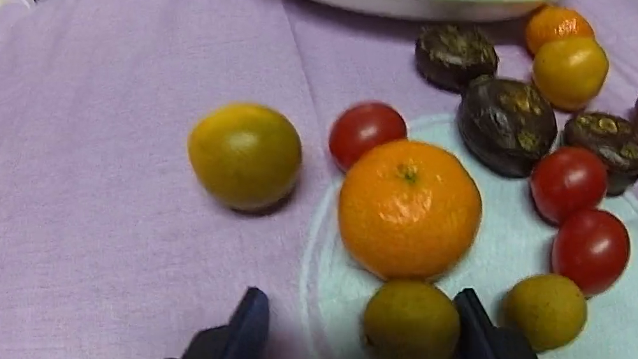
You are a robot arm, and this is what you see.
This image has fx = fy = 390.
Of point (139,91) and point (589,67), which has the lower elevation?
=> Point (139,91)
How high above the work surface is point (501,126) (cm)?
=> 2 cm
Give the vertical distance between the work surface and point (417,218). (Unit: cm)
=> 3 cm
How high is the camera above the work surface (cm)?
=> 12 cm
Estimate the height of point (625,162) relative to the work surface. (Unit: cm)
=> 2 cm
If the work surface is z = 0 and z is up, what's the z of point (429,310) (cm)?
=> 2 cm
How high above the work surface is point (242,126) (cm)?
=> 3 cm
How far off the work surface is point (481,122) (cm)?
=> 2 cm
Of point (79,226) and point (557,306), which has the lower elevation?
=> Point (79,226)
